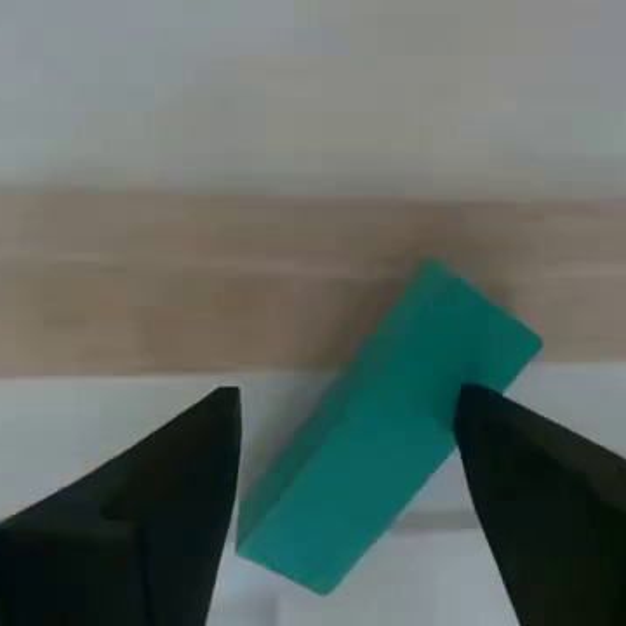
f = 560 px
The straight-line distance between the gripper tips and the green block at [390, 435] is 0.8 centimetres.
